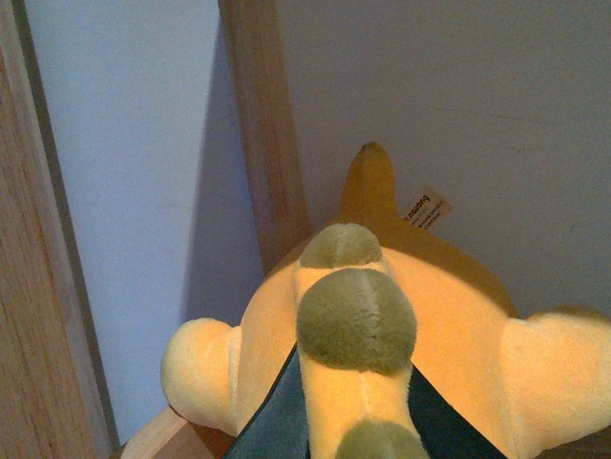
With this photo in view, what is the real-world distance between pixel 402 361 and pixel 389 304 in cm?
1.0

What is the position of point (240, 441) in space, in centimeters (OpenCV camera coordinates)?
(-1.1, 3.5, 6.3)

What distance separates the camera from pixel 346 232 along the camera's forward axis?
3.53 inches

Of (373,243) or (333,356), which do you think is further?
(373,243)

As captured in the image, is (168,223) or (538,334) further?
(168,223)

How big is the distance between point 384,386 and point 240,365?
83 mm

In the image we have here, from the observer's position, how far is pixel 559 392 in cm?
12.3

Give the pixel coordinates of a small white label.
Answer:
(426,209)

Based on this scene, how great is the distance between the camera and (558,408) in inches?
4.81

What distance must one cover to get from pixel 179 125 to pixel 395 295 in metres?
0.34

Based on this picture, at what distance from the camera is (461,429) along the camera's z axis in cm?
6.4

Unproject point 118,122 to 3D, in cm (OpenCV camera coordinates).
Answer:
(-18.6, -11.0, 37.6)

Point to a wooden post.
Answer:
(271, 143)

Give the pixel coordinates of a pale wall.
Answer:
(457, 86)

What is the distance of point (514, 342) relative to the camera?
0.13 metres

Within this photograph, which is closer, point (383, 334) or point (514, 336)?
point (383, 334)

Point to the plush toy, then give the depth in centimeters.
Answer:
[382,316], 6.6 centimeters

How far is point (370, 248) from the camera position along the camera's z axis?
0.287 ft

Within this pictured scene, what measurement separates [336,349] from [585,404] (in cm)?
11.0

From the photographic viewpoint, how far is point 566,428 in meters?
0.12

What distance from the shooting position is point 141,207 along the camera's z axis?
39.0 centimetres
